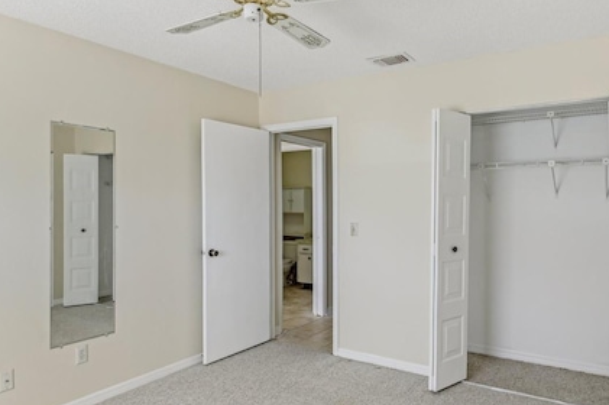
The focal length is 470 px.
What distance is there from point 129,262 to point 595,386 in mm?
3583

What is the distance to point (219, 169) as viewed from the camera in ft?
13.6

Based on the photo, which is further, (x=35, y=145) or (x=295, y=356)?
(x=295, y=356)

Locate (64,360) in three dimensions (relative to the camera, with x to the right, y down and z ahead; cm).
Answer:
(-156, 104, 326)

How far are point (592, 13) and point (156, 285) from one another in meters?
3.58

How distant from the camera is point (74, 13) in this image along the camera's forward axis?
114 inches

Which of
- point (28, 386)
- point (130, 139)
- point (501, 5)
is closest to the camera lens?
point (501, 5)

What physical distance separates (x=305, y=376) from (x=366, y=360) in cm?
61

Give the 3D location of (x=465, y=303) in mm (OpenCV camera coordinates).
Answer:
(1228, 766, 3476)

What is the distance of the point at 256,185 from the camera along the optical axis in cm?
451

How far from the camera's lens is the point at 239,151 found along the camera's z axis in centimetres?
434

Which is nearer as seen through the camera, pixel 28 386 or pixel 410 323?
pixel 28 386

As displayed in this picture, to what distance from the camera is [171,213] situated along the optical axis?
395 cm

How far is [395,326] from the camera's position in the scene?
12.8ft

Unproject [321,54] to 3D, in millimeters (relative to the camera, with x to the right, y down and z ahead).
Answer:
(138, -1110, 3508)

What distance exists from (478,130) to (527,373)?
210cm

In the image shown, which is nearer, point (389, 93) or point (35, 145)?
point (35, 145)

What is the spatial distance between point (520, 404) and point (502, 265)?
1.29m

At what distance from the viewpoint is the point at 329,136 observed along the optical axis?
5547 mm

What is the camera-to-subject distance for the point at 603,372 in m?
3.50

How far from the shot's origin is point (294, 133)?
4.99 metres

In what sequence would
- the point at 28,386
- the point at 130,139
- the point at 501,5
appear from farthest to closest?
the point at 130,139 > the point at 28,386 > the point at 501,5

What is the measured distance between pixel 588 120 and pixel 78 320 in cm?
407
